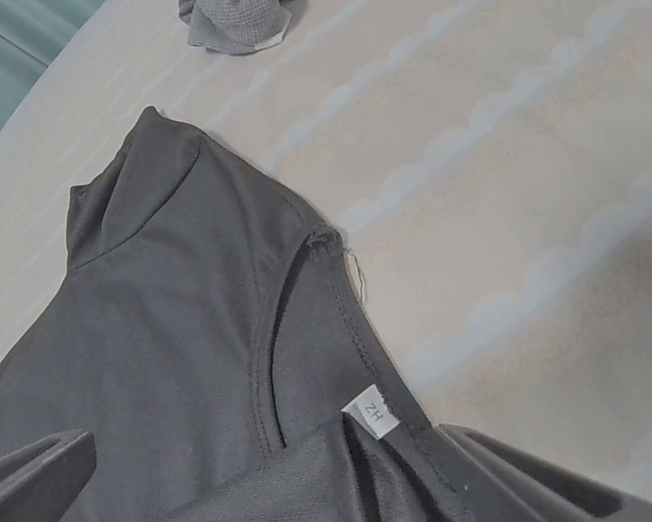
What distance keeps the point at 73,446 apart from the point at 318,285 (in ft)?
0.413

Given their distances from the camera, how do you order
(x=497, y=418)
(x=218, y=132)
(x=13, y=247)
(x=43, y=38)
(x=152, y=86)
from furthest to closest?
(x=43, y=38), (x=13, y=247), (x=152, y=86), (x=218, y=132), (x=497, y=418)

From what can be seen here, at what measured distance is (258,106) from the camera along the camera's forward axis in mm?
253

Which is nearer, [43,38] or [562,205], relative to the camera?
[562,205]

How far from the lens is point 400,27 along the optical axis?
21.8 centimetres

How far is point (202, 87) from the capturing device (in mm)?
302

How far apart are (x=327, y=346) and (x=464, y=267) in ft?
0.226

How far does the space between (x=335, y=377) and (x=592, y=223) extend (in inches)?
4.92

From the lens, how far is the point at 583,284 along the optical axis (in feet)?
0.433

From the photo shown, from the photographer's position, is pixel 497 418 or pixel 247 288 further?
pixel 247 288

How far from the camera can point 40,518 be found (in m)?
0.054

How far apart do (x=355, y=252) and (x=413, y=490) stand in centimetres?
10.7

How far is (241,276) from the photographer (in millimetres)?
199

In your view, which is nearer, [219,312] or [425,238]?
[425,238]

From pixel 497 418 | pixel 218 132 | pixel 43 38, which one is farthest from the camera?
pixel 43 38

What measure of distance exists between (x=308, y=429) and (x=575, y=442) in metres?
0.107

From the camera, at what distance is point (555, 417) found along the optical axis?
122mm

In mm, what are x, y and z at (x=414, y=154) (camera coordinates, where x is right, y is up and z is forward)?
(46, 53, 184)

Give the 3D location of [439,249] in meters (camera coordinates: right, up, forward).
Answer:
(0.050, 0.005, 0.163)

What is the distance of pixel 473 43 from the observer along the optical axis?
0.189 metres

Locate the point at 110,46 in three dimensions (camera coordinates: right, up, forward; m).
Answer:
(-0.379, 0.398, 0.540)

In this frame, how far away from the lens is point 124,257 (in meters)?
0.258

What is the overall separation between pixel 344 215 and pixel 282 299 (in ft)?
0.174
